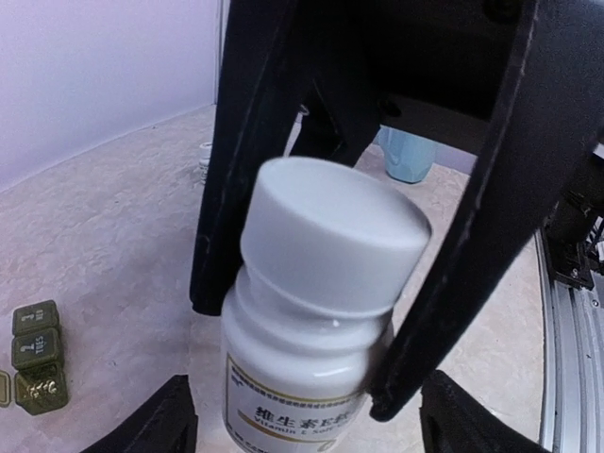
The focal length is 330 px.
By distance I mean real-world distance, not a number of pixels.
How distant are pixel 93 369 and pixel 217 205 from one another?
21.7cm

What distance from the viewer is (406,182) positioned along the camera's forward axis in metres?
0.475

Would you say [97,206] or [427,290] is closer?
[427,290]

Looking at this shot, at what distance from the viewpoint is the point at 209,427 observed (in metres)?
0.176

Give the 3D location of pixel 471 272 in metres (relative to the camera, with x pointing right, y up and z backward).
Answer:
(0.023, -0.006, -0.041)

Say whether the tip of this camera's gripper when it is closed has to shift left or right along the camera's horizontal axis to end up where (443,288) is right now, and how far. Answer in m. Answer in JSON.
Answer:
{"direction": "right", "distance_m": 0.018}

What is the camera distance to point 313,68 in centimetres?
6.4

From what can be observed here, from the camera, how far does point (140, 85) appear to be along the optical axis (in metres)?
0.581

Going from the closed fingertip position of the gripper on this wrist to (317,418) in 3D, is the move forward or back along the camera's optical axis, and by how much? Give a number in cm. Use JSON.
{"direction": "back", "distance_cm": 4.3}

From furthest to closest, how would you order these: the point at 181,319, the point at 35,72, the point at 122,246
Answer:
the point at 35,72 > the point at 122,246 > the point at 181,319

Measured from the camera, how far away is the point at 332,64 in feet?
0.228

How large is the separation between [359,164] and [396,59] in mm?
440

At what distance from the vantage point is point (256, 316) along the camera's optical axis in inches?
1.91

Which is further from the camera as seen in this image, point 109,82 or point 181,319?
point 109,82

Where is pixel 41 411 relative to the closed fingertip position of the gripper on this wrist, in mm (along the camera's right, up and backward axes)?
(-176, -73, -56)

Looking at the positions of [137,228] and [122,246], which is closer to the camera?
[122,246]

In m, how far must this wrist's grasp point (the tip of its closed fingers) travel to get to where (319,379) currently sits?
0.055

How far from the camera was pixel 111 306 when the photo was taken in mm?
242

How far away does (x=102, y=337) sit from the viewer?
0.216 m

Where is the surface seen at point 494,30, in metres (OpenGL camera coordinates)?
(0.039, 0.040, -0.052)

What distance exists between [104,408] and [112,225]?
0.219 metres

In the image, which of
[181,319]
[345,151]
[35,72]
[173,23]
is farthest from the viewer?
[173,23]

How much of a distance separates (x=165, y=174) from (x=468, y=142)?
0.426m

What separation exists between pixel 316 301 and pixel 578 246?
0.457m

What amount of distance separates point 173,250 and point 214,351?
0.126m

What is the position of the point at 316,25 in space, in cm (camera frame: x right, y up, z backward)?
(0.3, 4.0, -5.9)

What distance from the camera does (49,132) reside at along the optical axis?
443 mm
